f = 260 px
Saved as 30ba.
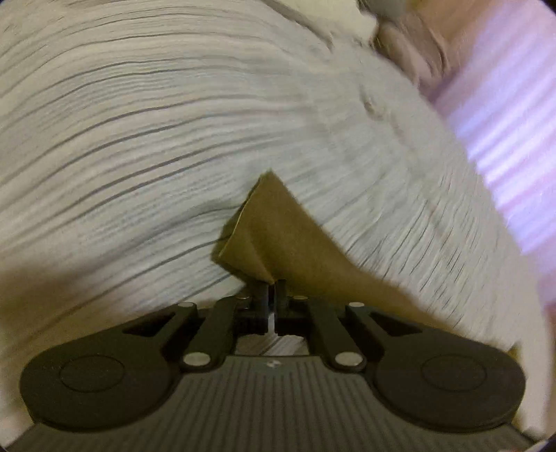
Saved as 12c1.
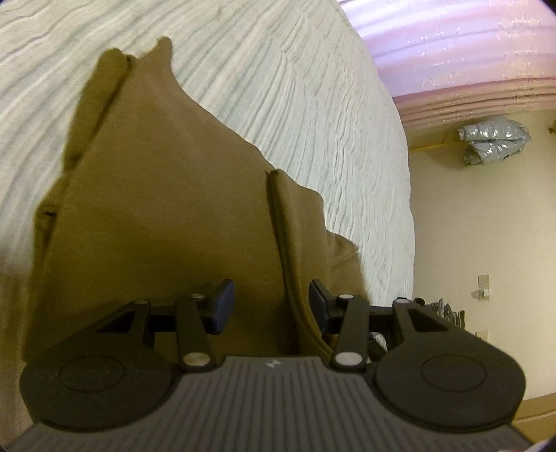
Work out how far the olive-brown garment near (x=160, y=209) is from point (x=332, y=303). Around 11.4 cm.
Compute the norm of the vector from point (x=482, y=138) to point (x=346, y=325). 217.1 cm
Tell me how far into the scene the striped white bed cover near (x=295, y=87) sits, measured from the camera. 34.7 cm.
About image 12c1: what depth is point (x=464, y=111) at Looks like 142.5 cm.
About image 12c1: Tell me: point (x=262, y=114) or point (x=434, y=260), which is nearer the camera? Looks like point (x=262, y=114).
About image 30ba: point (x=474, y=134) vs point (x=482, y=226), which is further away That would be point (x=474, y=134).
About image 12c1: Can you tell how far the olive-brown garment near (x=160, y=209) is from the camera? The olive-brown garment near (x=160, y=209) sits about 15.2 cm away.
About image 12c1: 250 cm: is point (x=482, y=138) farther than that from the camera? no
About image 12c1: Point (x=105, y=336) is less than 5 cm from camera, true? no
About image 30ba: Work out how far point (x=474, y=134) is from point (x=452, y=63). Close to 46.0 cm.
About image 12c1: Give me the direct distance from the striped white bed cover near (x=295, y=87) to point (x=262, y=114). roughly 11.9 cm
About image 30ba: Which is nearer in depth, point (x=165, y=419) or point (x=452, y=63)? Point (x=165, y=419) is closer.
